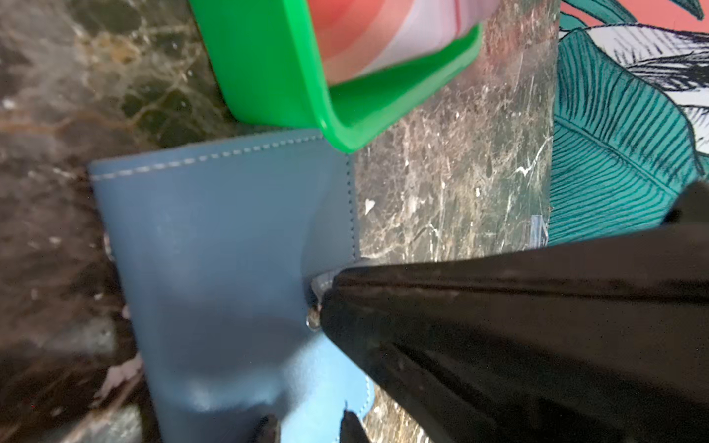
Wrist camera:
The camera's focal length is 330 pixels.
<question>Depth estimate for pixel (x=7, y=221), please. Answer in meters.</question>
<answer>Its depth is about 0.052 m.</answer>
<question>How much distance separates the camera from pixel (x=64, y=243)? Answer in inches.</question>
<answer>Maybe 2.3 in.</answer>
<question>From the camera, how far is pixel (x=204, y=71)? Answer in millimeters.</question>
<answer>83 mm from the camera.</answer>
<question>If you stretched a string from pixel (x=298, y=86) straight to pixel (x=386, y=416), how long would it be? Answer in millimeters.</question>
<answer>Somewhere around 165 mm.</answer>
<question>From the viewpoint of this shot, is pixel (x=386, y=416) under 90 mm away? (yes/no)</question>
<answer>no</answer>
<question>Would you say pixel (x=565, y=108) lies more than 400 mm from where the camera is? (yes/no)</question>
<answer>yes</answer>
